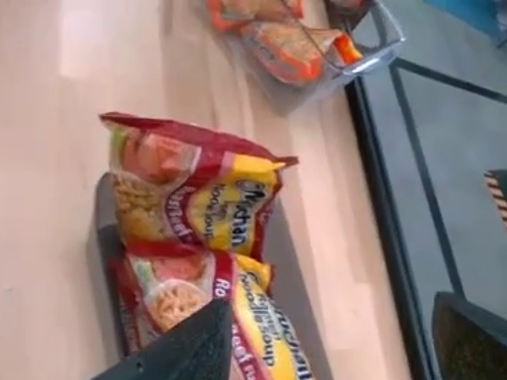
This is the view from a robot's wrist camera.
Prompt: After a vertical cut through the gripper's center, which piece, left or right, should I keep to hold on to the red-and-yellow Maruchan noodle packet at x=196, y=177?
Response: left

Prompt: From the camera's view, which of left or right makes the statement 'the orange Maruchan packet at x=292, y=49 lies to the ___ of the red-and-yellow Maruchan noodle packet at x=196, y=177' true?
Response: right

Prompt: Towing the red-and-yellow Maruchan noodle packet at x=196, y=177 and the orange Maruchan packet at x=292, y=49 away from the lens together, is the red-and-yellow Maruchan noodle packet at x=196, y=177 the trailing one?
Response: yes

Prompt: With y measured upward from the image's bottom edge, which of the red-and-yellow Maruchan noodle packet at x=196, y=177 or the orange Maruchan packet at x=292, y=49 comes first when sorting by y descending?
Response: the orange Maruchan packet

